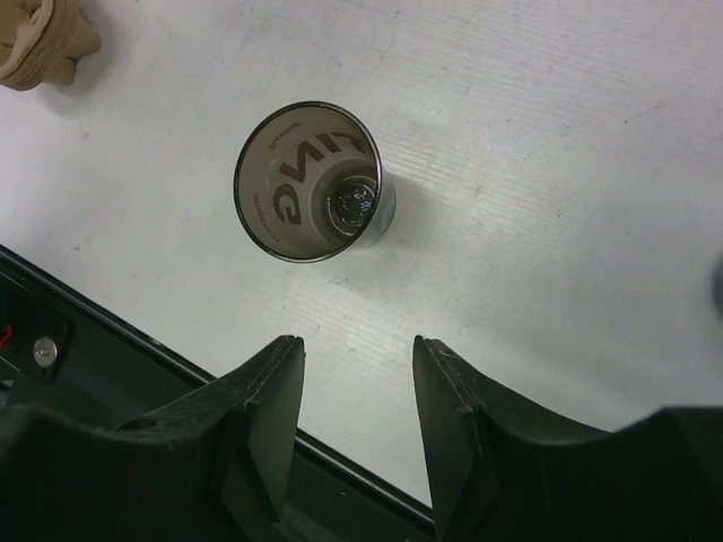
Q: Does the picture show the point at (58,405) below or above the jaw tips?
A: Below.
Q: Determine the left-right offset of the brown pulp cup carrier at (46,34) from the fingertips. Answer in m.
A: Left 0.246 m.
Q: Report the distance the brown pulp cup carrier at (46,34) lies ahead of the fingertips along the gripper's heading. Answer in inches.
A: 11.3 in.
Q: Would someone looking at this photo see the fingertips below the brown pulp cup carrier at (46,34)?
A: Yes.
